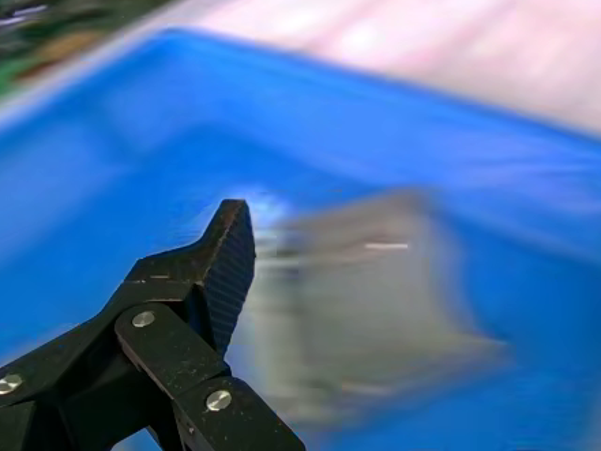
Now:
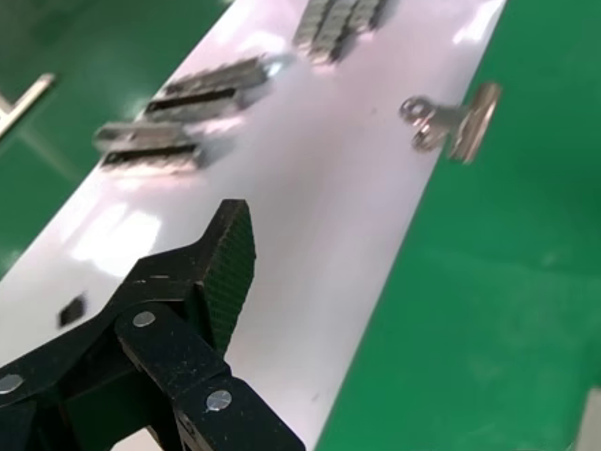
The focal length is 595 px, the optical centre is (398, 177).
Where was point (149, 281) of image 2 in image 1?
on the gripper
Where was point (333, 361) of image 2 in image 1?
out of view
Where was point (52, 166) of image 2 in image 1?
hidden
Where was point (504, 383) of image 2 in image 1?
out of view
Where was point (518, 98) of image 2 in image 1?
out of view
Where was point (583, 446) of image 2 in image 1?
out of view
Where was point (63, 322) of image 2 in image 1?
out of view
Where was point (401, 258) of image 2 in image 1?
out of view
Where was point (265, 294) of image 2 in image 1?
out of view
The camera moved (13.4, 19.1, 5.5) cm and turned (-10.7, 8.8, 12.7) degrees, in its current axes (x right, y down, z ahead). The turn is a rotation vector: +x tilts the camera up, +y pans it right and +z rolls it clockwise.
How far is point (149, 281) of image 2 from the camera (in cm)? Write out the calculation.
Same point in image 1: it moves with the camera, so can't triangulate
Depth by eye ≈ 11.9 cm
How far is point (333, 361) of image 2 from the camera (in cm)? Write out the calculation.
Same point in image 1: out of view, so can't triangulate
Depth by eye ≈ 42.1 cm
